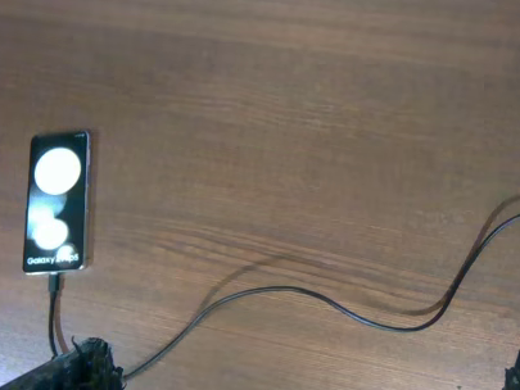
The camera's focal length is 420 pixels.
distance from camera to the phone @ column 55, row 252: 46.4 centimeters
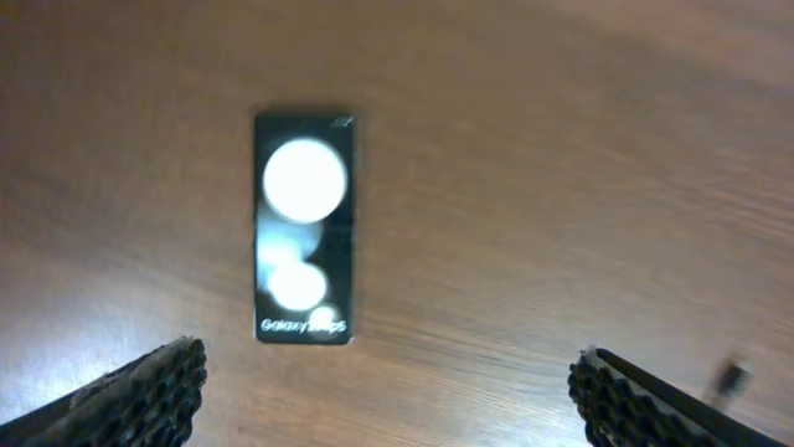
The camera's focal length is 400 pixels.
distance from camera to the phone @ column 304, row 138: 28.7 centimeters
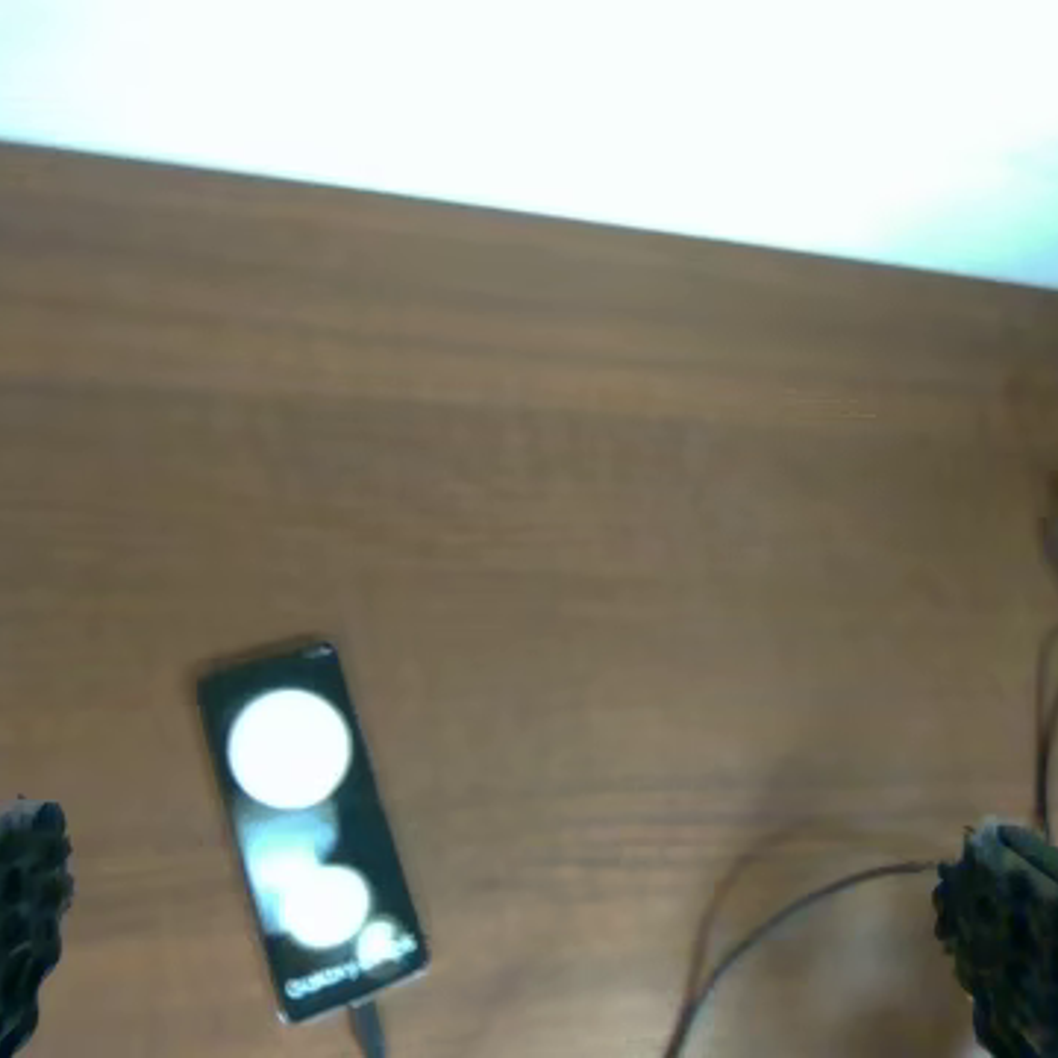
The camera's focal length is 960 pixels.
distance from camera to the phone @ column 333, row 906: 44.4 centimeters
